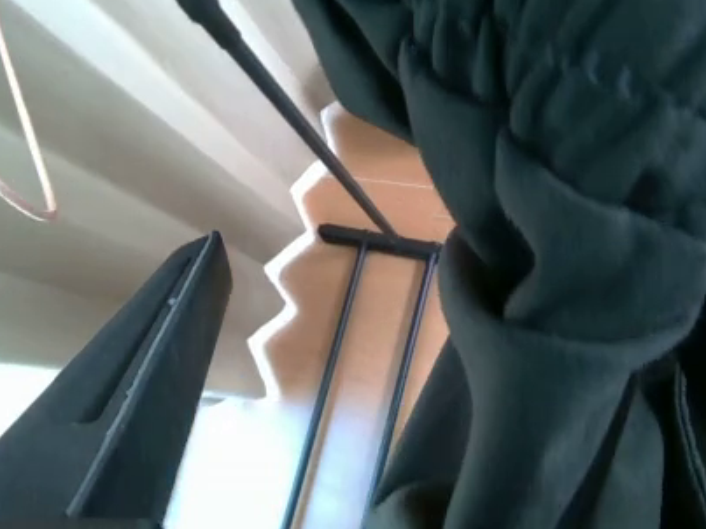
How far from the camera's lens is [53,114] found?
29.56 inches

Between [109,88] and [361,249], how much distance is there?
0.644 m

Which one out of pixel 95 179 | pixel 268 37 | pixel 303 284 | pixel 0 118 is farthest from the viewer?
pixel 303 284

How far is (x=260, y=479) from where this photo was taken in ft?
3.975

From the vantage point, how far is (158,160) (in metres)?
0.902

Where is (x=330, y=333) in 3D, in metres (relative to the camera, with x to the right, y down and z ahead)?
(-0.046, 0.151, 1.254)

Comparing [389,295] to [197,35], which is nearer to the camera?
[197,35]

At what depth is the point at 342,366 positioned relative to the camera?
1221 mm

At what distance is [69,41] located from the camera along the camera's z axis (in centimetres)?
69.2

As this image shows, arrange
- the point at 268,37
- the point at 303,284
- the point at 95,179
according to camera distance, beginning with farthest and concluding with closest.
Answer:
the point at 303,284
the point at 268,37
the point at 95,179

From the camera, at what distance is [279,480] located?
1196 mm

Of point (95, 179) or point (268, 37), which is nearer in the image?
point (95, 179)

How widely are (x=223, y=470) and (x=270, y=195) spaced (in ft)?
1.970

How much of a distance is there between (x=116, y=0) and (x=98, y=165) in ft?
0.749

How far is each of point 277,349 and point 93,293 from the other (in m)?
0.485

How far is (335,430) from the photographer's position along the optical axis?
1.186 m

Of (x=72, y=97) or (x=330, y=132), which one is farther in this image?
(x=330, y=132)

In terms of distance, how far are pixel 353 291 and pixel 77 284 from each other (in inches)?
22.46

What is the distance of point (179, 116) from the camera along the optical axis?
876 mm

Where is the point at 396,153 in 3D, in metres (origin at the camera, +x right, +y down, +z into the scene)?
(0.106, -0.259, 1.328)

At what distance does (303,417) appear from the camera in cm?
122.0

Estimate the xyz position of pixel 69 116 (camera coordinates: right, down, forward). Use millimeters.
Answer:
(-361, -190, 764)

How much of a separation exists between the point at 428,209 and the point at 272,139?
0.363m
